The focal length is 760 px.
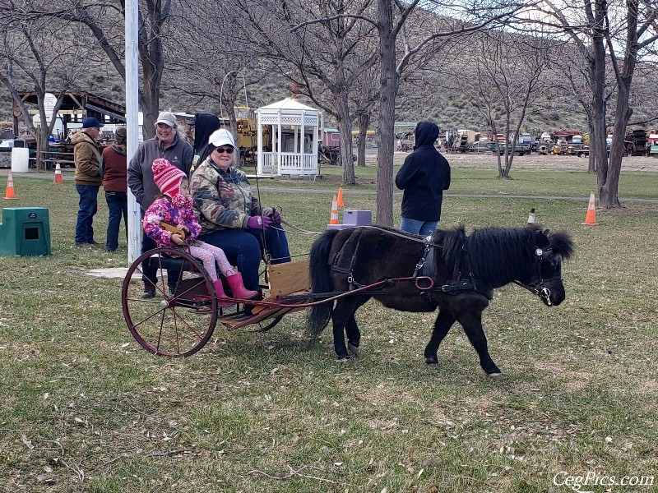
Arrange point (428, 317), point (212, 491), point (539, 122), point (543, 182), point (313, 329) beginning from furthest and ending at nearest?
1. point (539, 122)
2. point (543, 182)
3. point (428, 317)
4. point (313, 329)
5. point (212, 491)

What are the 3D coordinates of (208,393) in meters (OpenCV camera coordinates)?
(-0.85, 1.04, 5.40)

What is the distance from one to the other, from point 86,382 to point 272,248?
6.69ft

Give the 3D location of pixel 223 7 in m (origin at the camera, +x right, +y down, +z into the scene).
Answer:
(-2.63, -5.95, 19.00)

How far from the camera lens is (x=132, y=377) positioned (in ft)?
18.4

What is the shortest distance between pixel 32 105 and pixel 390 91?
1632 inches

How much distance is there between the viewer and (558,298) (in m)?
5.65

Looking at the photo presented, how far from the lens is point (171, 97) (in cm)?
5038

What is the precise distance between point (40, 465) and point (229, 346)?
2.66 m

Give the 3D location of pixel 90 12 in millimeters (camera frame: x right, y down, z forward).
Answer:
(-4873, -4789, 15617)

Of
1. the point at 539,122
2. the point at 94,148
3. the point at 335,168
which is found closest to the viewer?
the point at 94,148

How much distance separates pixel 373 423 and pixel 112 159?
7.45m

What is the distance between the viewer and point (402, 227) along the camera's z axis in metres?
8.27

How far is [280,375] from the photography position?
19.2ft

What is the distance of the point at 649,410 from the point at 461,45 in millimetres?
20098

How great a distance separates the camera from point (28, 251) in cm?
1077

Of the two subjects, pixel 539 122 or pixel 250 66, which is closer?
pixel 250 66

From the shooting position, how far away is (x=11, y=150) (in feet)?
104

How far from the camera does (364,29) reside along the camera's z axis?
25734mm

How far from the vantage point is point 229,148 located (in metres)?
6.24

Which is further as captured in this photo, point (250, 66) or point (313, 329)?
point (250, 66)

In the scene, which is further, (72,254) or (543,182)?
(543,182)

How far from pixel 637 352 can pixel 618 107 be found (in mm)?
14809
